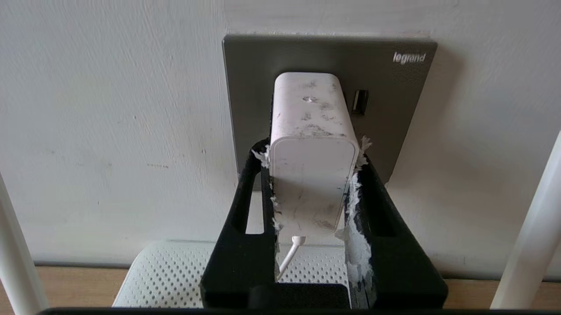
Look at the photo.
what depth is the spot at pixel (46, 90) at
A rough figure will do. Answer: It's 14 cm away.
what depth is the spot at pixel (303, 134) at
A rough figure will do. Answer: It's 9 cm away.
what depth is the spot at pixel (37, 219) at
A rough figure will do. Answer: It's 20 cm away.
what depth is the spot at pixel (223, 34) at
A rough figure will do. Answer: It's 12 cm away.
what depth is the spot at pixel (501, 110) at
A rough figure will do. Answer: It's 15 cm away.
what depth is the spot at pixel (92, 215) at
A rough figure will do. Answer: It's 20 cm away.
